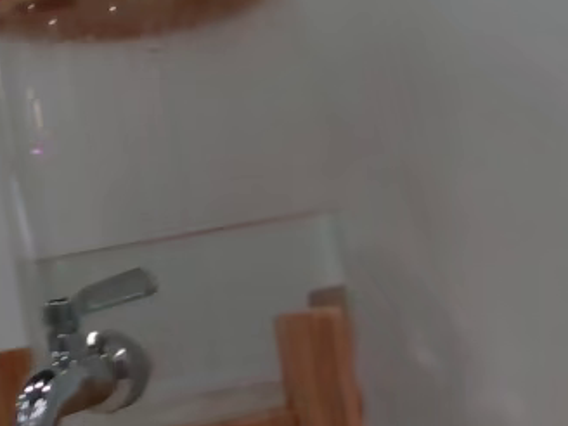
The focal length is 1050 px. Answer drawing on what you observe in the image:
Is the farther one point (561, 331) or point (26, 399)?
point (561, 331)

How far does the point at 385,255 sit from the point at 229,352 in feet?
0.60

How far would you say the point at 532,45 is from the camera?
54.3cm

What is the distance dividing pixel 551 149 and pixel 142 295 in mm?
256

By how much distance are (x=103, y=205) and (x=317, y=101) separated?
0.20m

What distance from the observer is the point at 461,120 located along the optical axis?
56.7 cm

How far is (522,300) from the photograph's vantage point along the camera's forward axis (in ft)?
1.84

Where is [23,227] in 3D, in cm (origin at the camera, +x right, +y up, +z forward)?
(-11.0, -0.6, 45.7)

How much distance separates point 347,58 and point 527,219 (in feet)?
0.45

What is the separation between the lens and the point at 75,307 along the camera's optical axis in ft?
1.33

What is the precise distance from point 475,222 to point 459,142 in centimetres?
4.5

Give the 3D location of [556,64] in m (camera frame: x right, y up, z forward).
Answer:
(0.141, 0.077, 0.537)

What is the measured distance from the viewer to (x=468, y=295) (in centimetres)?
57.7

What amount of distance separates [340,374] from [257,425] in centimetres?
4.2

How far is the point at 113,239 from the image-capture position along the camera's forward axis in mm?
435

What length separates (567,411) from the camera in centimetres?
55.7

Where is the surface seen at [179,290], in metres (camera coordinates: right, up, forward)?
(-0.043, -0.032, 0.434)

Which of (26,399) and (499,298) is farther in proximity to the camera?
(499,298)

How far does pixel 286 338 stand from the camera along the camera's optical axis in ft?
1.38

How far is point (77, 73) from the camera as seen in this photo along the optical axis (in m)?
0.44
